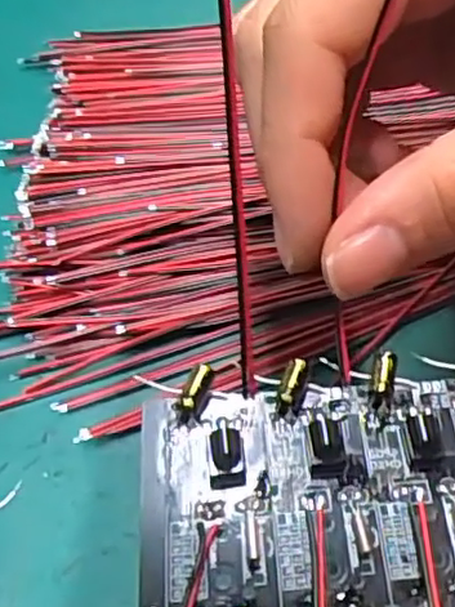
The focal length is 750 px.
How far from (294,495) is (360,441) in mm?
14

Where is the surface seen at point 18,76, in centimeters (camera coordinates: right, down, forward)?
(-7.1, -7.7, 25.5)

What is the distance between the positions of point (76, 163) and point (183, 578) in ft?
0.436

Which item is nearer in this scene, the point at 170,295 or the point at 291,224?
the point at 291,224

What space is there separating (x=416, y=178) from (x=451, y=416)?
41 mm

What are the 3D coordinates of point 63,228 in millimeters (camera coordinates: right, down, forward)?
(-44, -21, 206)

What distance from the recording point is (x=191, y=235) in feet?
0.671

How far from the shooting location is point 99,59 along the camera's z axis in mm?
247

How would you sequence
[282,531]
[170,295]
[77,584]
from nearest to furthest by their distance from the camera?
[282,531], [77,584], [170,295]

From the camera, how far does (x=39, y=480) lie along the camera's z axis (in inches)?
7.24

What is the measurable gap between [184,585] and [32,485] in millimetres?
81

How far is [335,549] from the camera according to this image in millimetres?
114

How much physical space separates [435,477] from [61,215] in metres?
0.128

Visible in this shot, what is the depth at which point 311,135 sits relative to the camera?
0.403ft

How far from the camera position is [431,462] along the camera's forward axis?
122 mm

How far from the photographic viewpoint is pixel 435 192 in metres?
0.118

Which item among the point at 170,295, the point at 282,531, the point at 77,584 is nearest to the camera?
the point at 282,531

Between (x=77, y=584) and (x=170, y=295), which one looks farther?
(x=170, y=295)

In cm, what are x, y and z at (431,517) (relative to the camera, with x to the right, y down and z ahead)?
(3.1, 3.3, 11.7)

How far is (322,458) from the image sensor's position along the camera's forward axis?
12.2 cm

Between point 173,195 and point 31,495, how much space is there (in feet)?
0.273

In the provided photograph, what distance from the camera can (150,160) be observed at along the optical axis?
212 mm

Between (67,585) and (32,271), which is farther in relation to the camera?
(32,271)
